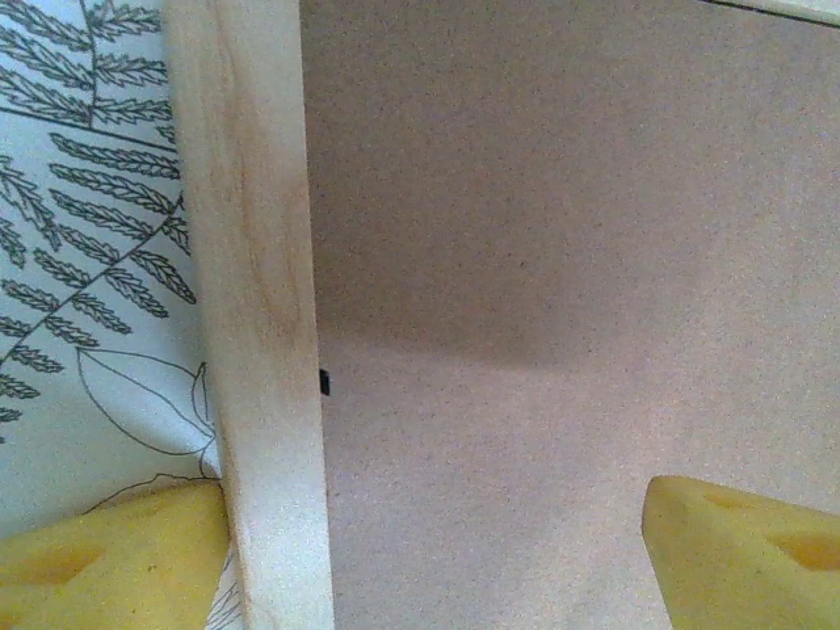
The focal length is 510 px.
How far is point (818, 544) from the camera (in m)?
0.070
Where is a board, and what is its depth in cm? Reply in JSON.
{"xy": [234, 49], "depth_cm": 6.8}
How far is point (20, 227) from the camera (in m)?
0.068
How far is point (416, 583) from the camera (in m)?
0.123
